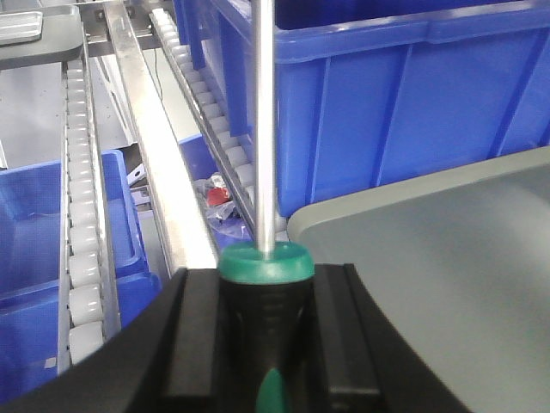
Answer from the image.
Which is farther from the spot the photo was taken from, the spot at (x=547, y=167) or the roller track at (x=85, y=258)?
spot at (x=547, y=167)

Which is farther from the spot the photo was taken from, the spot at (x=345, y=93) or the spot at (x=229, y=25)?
spot at (x=229, y=25)

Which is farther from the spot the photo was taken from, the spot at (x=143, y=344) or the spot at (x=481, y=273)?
spot at (x=481, y=273)

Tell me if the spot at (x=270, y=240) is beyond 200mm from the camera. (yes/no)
No

